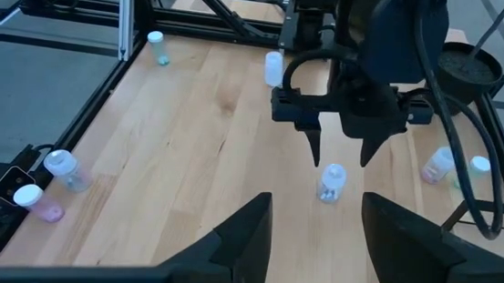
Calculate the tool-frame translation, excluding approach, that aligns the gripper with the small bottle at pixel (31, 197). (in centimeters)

32.4 cm to the left, 11.4 cm down

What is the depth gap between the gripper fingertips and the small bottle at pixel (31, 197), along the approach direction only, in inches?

~8.5 in

